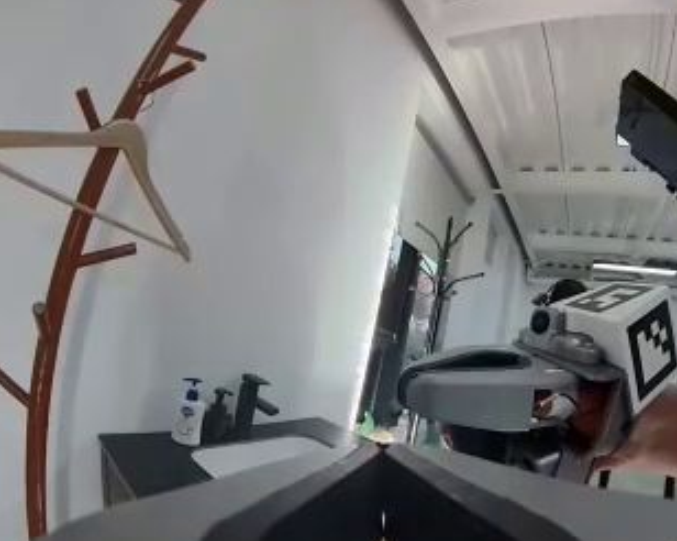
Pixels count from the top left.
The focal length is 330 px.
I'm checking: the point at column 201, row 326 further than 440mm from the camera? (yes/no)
Yes.

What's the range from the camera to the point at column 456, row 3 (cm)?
Around 141.1cm.

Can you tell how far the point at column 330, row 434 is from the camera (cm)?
It's roughly 110.1cm from the lens.

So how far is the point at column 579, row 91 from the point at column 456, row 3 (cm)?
They're about 104.7cm apart.

